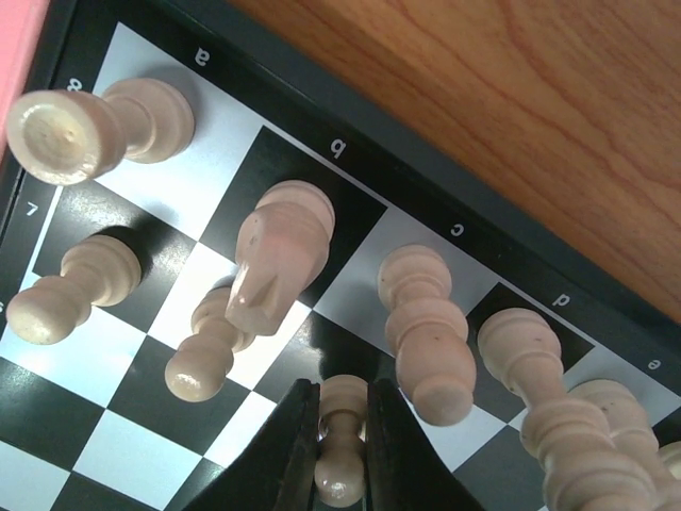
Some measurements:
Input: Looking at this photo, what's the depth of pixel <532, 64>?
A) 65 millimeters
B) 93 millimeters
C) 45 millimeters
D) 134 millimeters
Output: B
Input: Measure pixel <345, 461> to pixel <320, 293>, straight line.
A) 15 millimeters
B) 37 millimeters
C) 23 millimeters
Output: B
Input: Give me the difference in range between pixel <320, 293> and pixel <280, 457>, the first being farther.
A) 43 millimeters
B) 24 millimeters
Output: A
